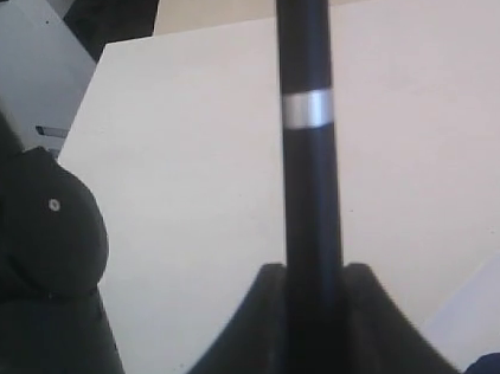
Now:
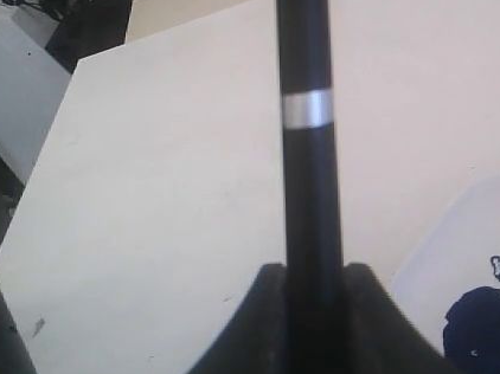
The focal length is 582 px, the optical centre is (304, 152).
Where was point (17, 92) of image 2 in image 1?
[28, 58]
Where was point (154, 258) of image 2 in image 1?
[184, 268]
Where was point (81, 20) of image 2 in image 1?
out of view
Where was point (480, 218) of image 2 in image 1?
[499, 285]
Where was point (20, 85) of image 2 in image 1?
[32, 51]
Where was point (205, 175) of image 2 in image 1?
[234, 192]
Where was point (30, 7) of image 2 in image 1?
out of view
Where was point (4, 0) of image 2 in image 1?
out of view
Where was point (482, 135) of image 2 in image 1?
out of view
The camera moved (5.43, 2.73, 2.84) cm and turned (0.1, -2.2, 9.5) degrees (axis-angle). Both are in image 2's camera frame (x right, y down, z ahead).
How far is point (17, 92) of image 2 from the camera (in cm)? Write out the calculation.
In image 1: (28, 58)
Lens distortion: small
With the camera's turn undone = (28, 58) rotated by (-0.1, 2.2, -9.5) degrees = (44, 105)
Shift in x = 44 − 17 = 27 px
Pixels from centre = 44 − 304 = -260 px
Depth = (focal length × move right − pixels from centre × move ahead) ÷ shift = (582 × 5.43 − (-260) × 2.84) ÷ 27 = (3160.26 − (-738.4)) ÷ 27 = 3898.66 ÷ 27 = 144.4 cm
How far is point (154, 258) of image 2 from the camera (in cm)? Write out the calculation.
In image 1: (184, 268)
Lens distortion: small
With the camera's turn undone = (184, 268) rotated by (-0.1, 2.2, -9.5) degrees = (228, 285)
Shift in x = 228 − 154 = 74 px
Pixels from centre = 228 − 304 = -76 px
Depth = (focal length × move right − pixels from centre × move ahead) ÷ shift = (582 × 5.43 − (-76) × 2.84) ÷ 74 = (3160.26 − (-215.84)) ÷ 74 = 3376.1 ÷ 74 = 45.6 cm
